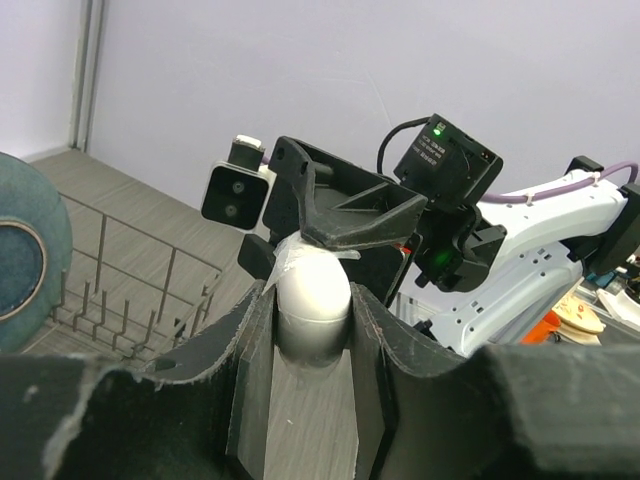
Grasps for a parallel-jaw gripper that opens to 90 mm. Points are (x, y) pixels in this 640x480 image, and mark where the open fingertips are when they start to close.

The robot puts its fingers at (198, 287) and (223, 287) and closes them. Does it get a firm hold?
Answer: Yes

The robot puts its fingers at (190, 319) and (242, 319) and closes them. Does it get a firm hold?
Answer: No

